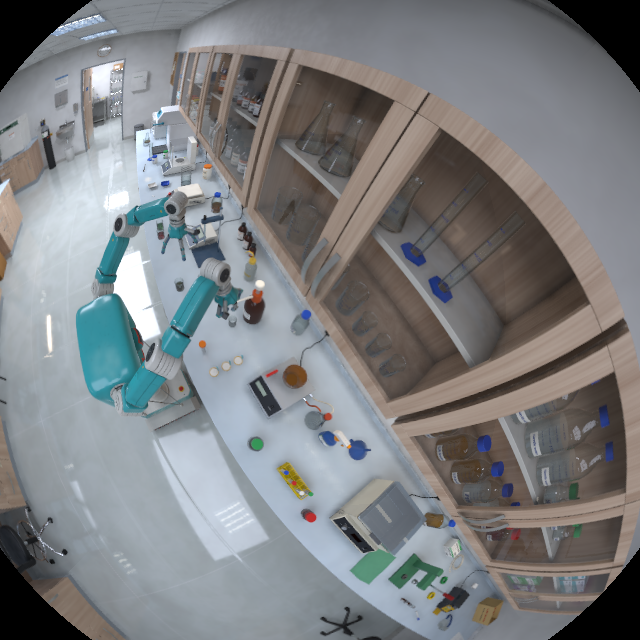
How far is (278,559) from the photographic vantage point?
1236 millimetres

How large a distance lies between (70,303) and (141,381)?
7.768ft

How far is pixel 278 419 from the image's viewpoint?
3.544 feet

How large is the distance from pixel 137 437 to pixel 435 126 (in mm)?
2358

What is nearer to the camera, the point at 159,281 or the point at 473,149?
the point at 473,149

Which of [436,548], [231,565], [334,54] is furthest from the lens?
[231,565]

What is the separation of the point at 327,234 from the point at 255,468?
1.022m

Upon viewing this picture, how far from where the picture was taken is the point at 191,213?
1.492 metres

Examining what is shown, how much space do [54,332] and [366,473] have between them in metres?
3.038

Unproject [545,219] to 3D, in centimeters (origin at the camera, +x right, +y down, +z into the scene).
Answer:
(30.5, -13.6, 19.5)

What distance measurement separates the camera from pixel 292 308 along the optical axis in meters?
1.419

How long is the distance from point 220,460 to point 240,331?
1171 millimetres

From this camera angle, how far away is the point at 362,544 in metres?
0.805

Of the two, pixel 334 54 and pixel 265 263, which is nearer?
pixel 334 54

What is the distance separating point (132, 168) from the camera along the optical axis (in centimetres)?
264.8

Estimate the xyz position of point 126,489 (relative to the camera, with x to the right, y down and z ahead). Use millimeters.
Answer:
(-1552, 1359, 1086)

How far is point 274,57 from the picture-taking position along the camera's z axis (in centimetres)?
38.4

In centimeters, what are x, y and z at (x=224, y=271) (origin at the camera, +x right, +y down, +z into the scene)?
(-26.1, -13.3, 60.3)

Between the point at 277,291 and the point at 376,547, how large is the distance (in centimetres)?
158.9

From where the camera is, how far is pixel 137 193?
2.449 m

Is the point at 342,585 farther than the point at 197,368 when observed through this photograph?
Yes

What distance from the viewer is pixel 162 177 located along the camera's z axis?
5.171 ft

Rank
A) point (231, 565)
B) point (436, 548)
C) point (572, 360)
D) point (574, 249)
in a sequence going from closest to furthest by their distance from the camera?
point (574, 249) < point (572, 360) < point (436, 548) < point (231, 565)
